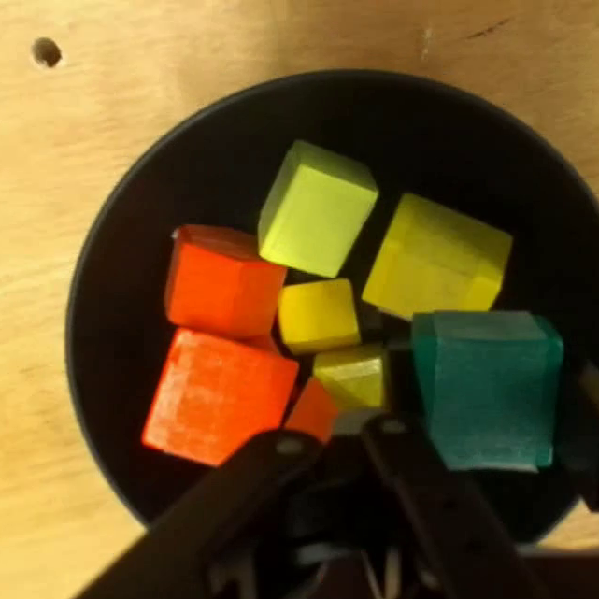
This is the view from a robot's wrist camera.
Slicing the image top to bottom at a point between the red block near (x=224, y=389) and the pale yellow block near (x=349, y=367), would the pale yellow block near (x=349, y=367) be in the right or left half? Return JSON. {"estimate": "right"}
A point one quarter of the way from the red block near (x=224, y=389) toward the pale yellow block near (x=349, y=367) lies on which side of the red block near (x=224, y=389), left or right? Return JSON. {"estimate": "right"}
